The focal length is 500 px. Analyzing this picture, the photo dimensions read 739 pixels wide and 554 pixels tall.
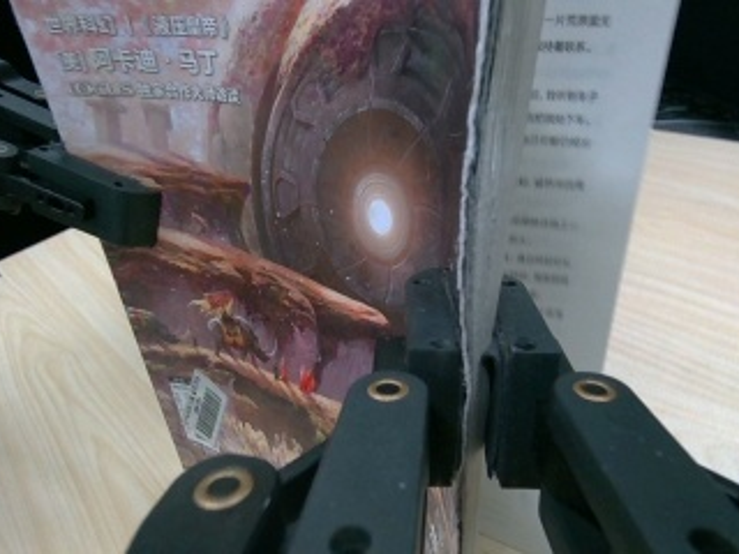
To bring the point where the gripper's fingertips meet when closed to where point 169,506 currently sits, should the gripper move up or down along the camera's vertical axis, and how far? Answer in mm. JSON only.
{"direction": "down", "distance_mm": 17}

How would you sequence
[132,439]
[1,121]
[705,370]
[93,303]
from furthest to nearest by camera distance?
[93,303] > [132,439] > [705,370] > [1,121]

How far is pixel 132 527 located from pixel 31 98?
19.3cm

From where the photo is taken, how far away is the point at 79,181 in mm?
165

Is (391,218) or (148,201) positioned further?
(148,201)

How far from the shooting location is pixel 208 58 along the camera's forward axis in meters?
0.12

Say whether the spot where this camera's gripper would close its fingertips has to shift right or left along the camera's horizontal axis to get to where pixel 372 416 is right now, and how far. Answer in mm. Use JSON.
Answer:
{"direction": "left", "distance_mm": 19}

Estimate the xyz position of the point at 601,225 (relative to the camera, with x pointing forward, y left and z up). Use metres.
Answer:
(0.135, -0.065, 0.015)

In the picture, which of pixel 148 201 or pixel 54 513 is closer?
pixel 148 201

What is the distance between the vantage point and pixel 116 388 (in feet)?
1.07

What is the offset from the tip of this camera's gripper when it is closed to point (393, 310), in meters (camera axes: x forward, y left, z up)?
(0.018, 0.013, -0.002)

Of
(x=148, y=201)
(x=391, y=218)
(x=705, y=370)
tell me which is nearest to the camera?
(x=391, y=218)

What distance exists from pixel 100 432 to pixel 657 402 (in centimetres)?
30.5

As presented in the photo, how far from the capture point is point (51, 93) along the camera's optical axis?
166 millimetres

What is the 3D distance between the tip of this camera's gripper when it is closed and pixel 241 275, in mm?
84

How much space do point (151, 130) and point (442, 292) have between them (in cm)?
11.2

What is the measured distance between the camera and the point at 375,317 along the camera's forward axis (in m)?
0.14

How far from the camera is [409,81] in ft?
0.31

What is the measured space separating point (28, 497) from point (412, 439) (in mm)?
293

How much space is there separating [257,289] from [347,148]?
0.232 ft

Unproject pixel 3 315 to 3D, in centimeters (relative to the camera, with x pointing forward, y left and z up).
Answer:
(41.6, 28.4, -3.0)

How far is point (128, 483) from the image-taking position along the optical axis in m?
0.27

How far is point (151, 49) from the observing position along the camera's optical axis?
0.420 ft

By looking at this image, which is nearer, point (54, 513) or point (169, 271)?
point (169, 271)

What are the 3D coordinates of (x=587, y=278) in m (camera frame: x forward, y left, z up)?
(0.143, -0.064, 0.000)

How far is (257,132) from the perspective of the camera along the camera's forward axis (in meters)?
0.13

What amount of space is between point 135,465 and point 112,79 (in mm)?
208
